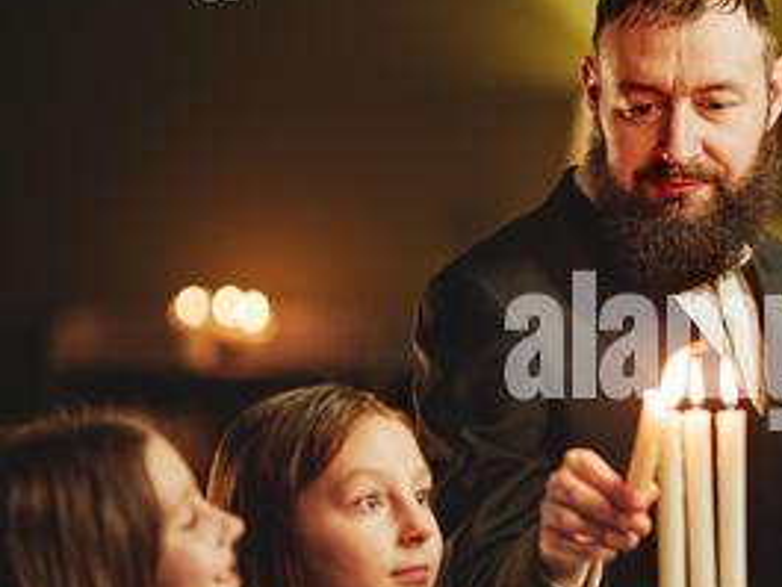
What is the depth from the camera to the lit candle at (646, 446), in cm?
195.3
